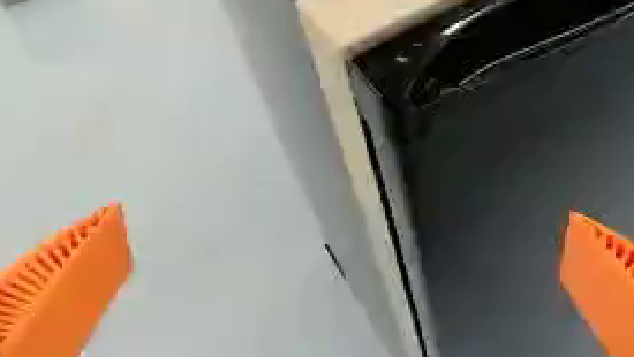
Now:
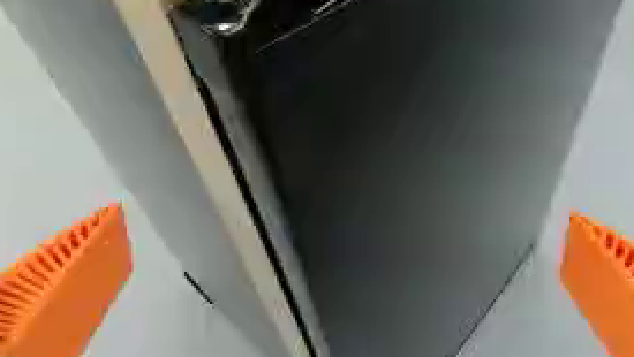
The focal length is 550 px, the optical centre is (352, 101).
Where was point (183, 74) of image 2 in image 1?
[350, 109]
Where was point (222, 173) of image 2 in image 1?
[371, 188]
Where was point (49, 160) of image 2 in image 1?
[230, 116]
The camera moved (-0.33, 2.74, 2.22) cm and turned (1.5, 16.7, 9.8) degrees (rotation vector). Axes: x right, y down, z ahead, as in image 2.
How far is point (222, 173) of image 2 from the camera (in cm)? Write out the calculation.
Match in image 1: (371, 188)
Lens distortion: small
Corrected for the turn = (371, 188) rotated by (-1.5, -16.7, -9.8) degrees = (225, 215)
Disparity in y = 215 - 173 = 42 px
Pixels from centre = 215 - 101 = 114 px
Depth = (focal length * move down - pixels from centre * move ahead) / disparity = (550 * 2.74 - 114 * 2.22) / 42 = (1507 - 253.08) / 42 = 1253.92 / 42 = 29.9 cm
